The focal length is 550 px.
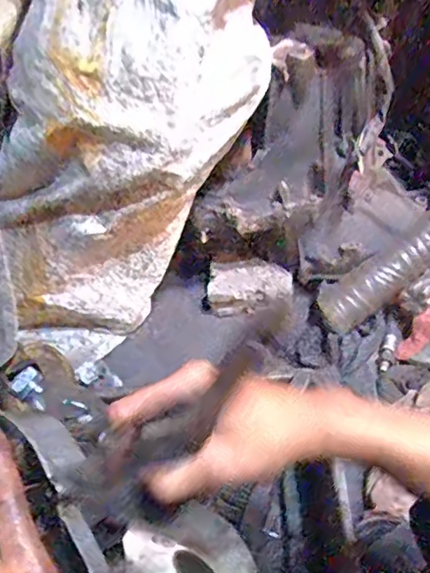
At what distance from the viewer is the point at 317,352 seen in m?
0.959

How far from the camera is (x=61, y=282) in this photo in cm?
93.1

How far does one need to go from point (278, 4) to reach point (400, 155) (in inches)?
13.16

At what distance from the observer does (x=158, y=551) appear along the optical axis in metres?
0.565

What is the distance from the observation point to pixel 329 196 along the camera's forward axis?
3.147 feet

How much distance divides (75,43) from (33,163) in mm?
190

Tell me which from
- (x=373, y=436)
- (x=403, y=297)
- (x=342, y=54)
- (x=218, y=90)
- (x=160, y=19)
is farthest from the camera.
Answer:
(x=403, y=297)

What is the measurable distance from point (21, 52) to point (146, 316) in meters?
0.464

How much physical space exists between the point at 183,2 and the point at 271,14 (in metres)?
0.260

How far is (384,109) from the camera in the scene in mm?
894

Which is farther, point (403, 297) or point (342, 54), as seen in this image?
point (403, 297)

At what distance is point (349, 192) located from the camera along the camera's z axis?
95.2cm

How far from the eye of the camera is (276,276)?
1060 mm

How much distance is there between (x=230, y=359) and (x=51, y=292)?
0.374 meters

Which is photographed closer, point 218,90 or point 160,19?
point 160,19

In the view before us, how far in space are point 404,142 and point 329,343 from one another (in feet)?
1.274

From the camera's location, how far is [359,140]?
2.996 feet

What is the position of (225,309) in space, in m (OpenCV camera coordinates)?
(0.027, 0.050, 1.094)

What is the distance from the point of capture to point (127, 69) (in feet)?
2.311

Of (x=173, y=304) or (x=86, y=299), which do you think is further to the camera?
(x=173, y=304)

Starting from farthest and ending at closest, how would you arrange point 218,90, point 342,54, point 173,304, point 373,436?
point 173,304 > point 342,54 > point 218,90 > point 373,436

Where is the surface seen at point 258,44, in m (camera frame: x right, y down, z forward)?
(0.071, -0.347, 0.865)

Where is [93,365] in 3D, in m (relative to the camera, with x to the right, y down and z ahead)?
(-0.205, 0.144, 1.005)
